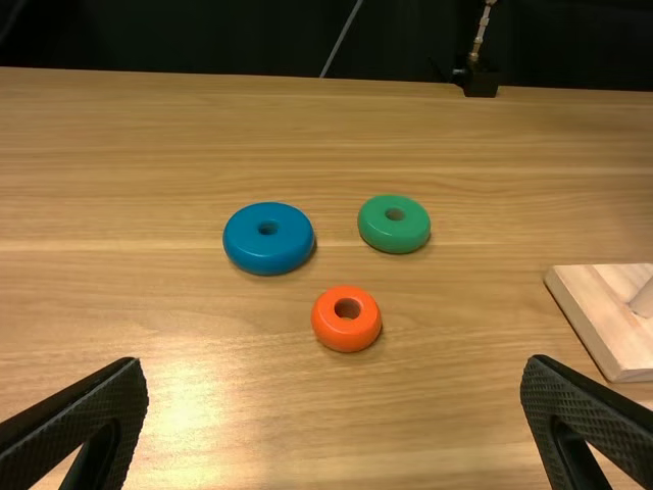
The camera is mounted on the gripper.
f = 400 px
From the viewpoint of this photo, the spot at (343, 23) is 24.2 inches away.
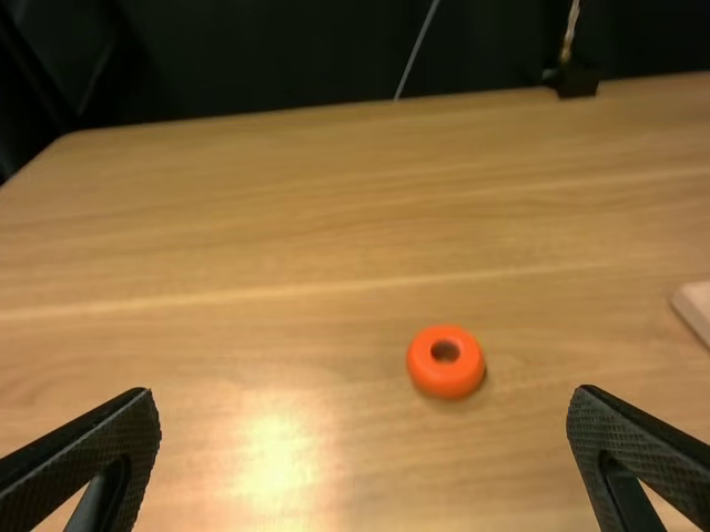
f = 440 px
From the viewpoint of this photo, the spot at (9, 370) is 11.1 inches away.
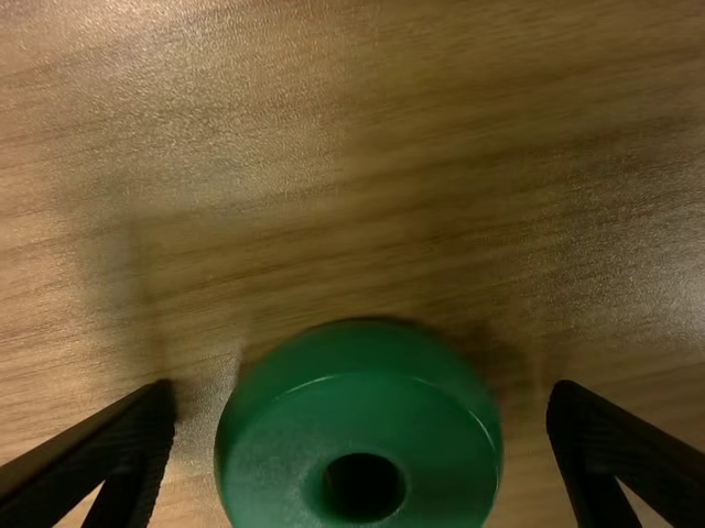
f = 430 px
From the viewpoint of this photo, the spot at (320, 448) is 2.7 inches away.
